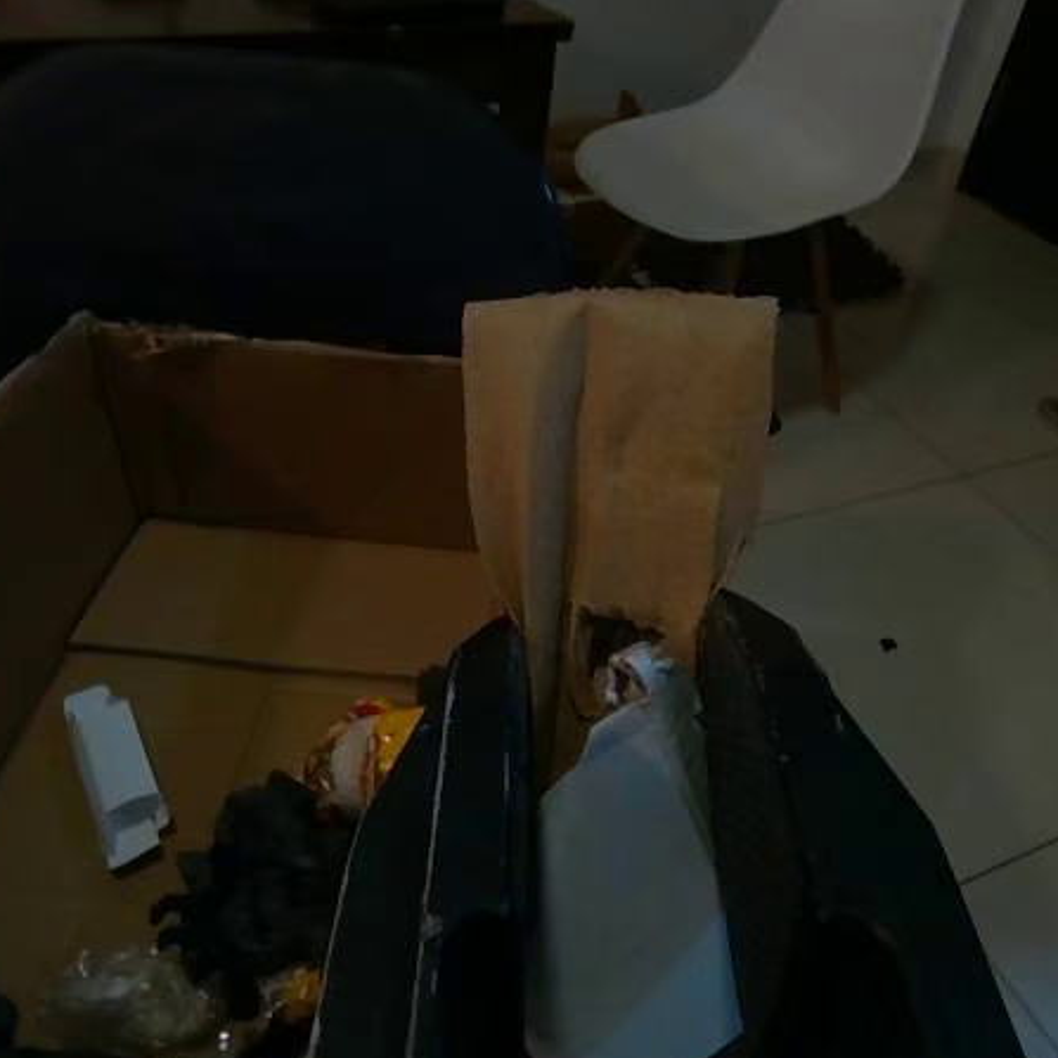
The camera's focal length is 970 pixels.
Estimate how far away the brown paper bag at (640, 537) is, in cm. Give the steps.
True span ~ 2.9 cm
Opposite edges: (479, 537), (744, 537)
Span in pixels = 744 - 479 = 265 px
Distance = focal length * true span / span in pixels = 970 * 2.9 / 265 = 10.6 cm
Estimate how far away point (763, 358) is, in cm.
10.5
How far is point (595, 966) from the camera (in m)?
0.075
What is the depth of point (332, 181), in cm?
62.2
